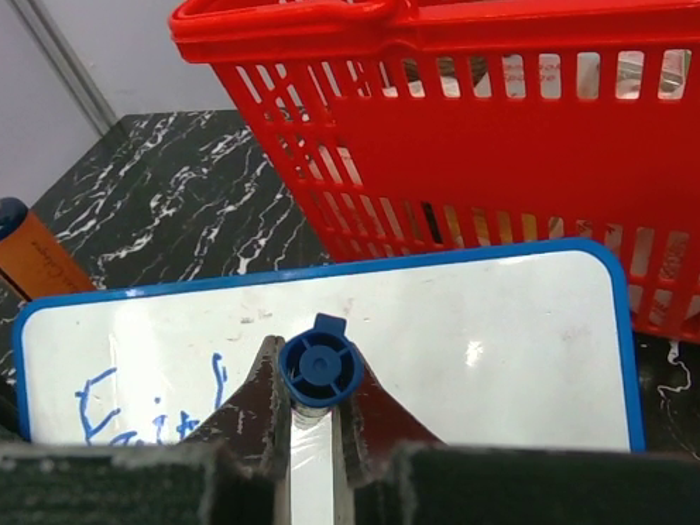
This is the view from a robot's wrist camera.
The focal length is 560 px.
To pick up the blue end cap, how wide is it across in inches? 0.5in
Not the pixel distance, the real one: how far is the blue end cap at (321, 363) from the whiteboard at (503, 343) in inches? 6.5in
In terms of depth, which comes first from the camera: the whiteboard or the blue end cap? The blue end cap
